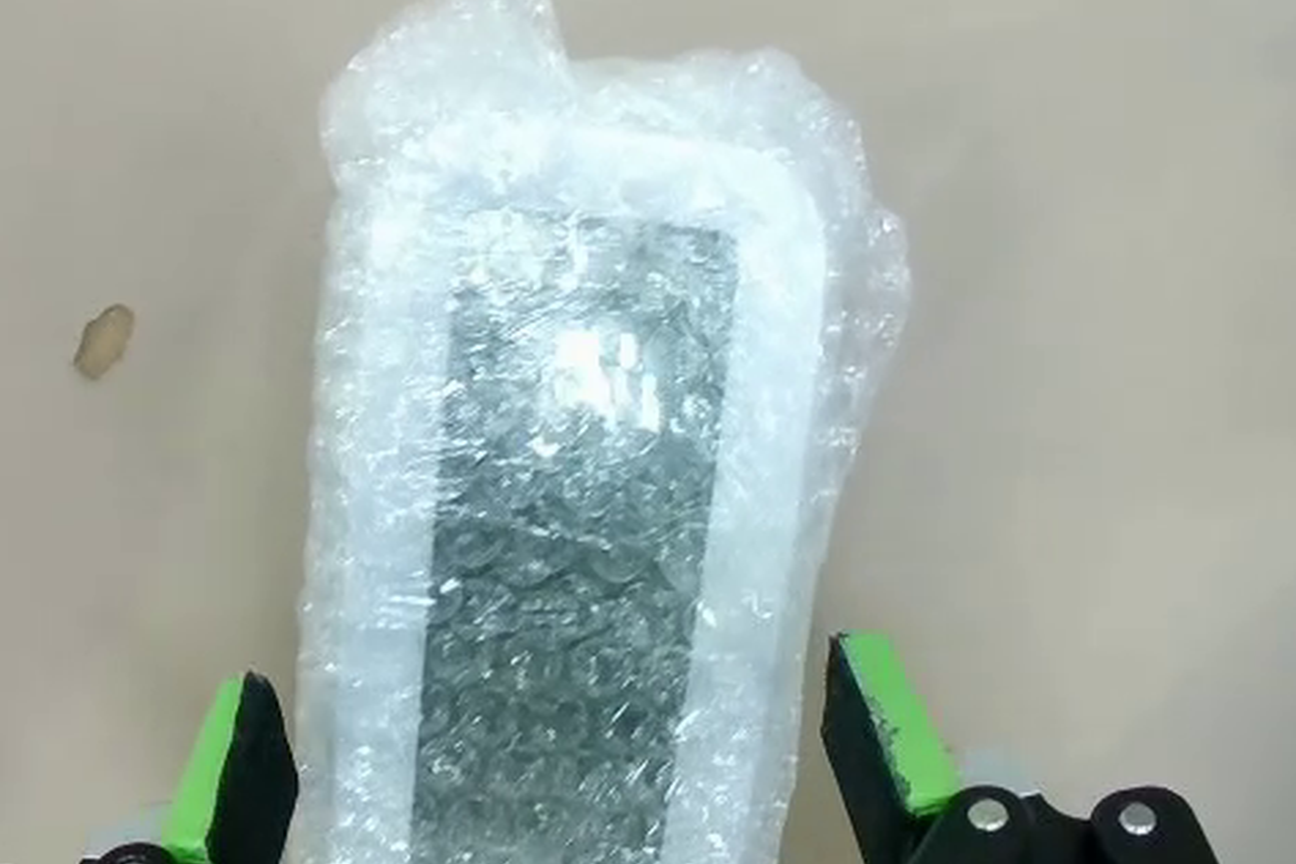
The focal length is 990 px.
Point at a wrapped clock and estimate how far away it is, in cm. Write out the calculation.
Location: (583, 553)
Edges: (314, 475), (833, 500)
Span in the image = √((833 - 314)² + (500 - 475)²) = 520 px
True span ≈ 7.9 cm
Distance from the camera = focal length × true span / span in the image = 990 × 7.9 / 520 = 15.0 cm
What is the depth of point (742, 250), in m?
0.140
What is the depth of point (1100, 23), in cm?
18.7
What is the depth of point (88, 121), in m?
0.186
